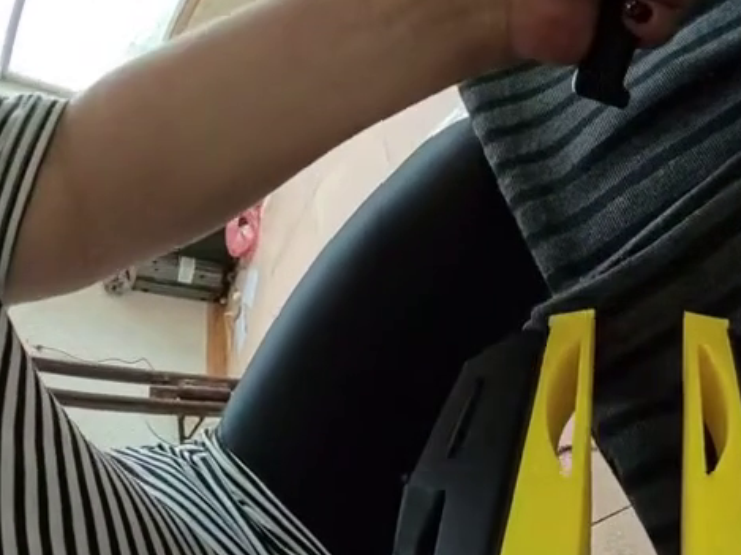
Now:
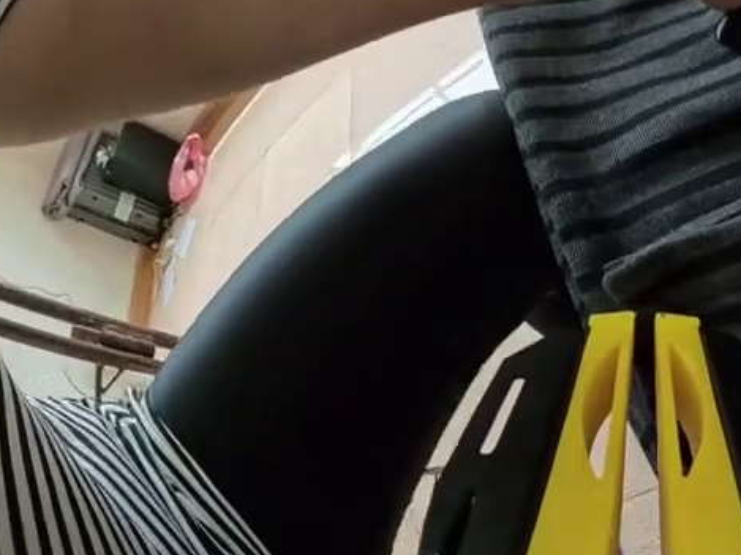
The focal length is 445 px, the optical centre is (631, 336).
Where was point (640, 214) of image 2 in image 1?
[596, 210]
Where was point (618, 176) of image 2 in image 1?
[575, 177]
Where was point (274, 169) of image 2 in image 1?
[324, 208]
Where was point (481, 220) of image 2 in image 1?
[468, 239]
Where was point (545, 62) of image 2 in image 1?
[502, 83]
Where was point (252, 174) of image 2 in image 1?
[304, 216]
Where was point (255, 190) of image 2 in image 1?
[310, 230]
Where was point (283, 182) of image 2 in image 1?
[335, 219]
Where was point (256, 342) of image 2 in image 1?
[299, 373]
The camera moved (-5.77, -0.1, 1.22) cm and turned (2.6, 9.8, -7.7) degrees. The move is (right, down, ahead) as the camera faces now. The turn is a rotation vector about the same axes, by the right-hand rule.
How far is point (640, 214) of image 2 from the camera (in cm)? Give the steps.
Match in image 1: (596, 210)
Lens distortion: small
Without the rotation = (596, 210) rotated by (-2.6, -9.8, 7.7) degrees = (535, 220)
Parallax in x = 535 - 640 = -105 px
Pixels from centre = 535 - 631 = -96 px
Depth = (focal length × move right - pixels from centre × move ahead) / parallax = (445 × (-5.77) - (-96) × 1.22) / (-105) = (-2567.65 - (-117.12)) / (-105) = -2450.53 / (-105) = 23.3 cm
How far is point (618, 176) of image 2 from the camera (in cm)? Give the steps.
Match in image 1: (575, 177)
Lens distortion: small
Without the rotation = (575, 177) rotated by (-2.6, -9.8, 7.7) degrees = (518, 183)
Parallax in x = 518 - 618 = -100 px
Pixels from centre = 518 - 631 = -113 px
Depth = (focal length × move right - pixels from centre × move ahead) / parallax = (445 × (-5.77) - (-113) × 1.22) / (-100) = (-2567.65 - (-137.86)) / (-100) = -2429.79 / (-100) = 24.3 cm
